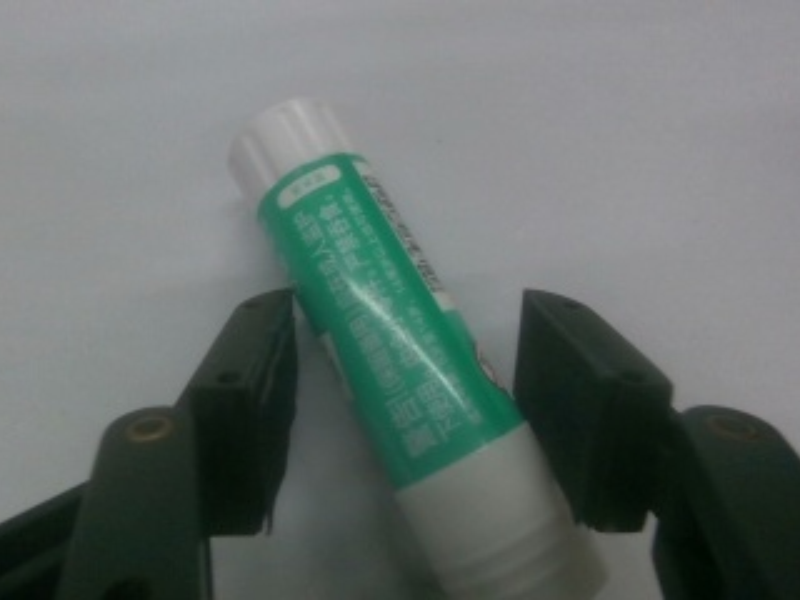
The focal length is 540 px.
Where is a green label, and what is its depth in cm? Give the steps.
Pixel: (433, 408)
Opposite edges: (304, 169), (461, 456)
Span in the image = √((461 − 304)² + (456 − 169)²) = 327 px
True span ≈ 5.5 cm
Depth = focal length × true span ÷ span in the image = 540 × 5.5 ÷ 327 = 9.1 cm
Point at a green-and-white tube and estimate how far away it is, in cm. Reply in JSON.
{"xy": [503, 543], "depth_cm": 7.9}
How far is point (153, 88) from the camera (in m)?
0.13
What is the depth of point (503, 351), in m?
0.11
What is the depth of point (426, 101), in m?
0.13
